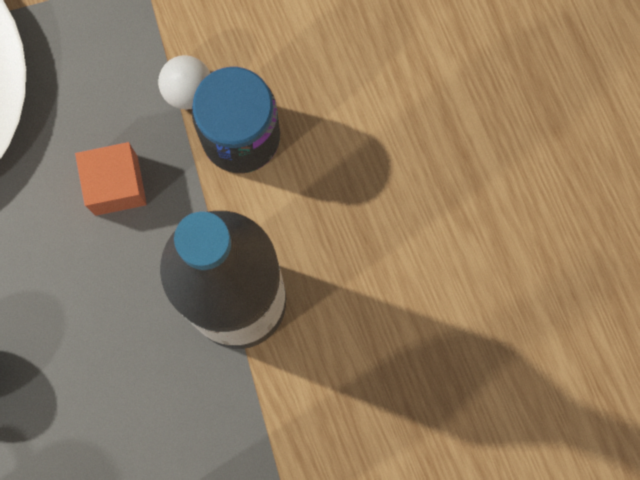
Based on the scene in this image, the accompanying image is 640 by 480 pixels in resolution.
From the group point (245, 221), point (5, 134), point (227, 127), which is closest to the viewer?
point (245, 221)

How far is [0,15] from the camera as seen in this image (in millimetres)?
968

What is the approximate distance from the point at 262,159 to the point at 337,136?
0.233 feet

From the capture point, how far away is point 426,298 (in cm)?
95.3

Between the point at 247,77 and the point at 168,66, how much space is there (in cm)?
9.1

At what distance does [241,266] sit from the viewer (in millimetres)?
723

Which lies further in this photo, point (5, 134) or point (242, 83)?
point (5, 134)

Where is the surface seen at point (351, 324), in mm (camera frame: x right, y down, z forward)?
(25, 67, 950)

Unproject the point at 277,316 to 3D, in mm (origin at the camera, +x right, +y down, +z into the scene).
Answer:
(-32, 57, 888)

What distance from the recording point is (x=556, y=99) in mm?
980

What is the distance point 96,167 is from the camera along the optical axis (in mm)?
927

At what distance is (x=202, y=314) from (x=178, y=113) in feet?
0.903

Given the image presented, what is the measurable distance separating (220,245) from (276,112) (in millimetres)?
266

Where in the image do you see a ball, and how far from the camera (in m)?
[181,80], 0.939 m

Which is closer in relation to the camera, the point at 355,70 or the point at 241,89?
the point at 241,89

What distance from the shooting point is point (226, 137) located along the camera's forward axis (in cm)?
87.8

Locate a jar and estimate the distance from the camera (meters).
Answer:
(236, 119), 0.880 meters

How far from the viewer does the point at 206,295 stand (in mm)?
730

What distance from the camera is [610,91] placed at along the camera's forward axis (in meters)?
0.981
